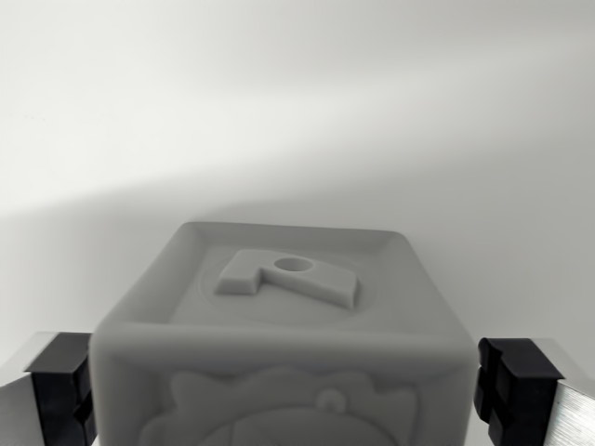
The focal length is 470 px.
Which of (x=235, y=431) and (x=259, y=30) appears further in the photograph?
(x=259, y=30)

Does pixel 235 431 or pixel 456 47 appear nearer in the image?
pixel 235 431

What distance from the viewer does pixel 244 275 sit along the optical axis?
0.089 metres

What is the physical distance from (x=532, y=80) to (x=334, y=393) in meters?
0.081

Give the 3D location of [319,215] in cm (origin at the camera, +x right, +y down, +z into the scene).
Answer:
(0.3, -0.2, 11.3)

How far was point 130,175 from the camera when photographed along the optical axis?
0.363ft

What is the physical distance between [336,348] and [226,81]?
0.213 ft

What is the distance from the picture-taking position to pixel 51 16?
0.101 metres

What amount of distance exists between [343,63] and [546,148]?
5.1 cm

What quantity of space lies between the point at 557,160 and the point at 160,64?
93 millimetres

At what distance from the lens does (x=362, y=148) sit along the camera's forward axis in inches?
4.29

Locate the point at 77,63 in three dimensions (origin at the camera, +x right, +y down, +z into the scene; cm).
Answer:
(-5.0, -3.5, 10.4)

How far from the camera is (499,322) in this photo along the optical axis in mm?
122

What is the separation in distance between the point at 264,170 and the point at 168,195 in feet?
0.078

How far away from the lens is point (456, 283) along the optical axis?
0.389 ft

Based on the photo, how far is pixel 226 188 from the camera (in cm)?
11.2

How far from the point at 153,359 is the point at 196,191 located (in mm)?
51

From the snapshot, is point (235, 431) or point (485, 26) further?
point (485, 26)

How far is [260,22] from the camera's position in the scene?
0.101 metres

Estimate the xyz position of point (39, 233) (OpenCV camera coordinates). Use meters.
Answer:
(-0.064, 0.002, 0.115)

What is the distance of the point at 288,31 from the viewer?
0.102 meters
